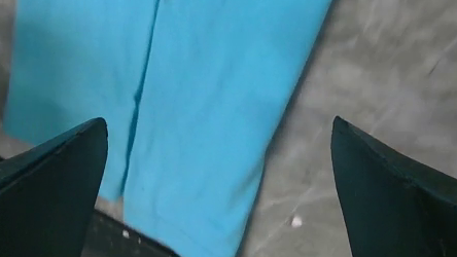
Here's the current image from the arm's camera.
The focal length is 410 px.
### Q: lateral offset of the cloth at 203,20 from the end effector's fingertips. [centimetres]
Left 1.2 centimetres

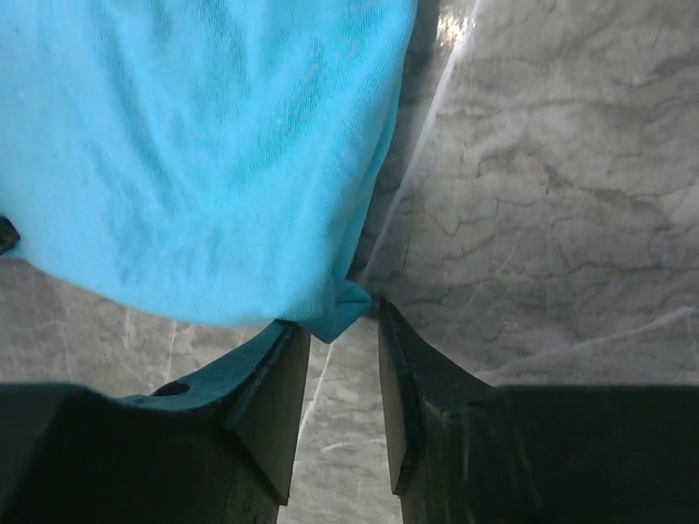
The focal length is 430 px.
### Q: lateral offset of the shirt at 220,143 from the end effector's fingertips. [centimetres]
Left 4.1 centimetres

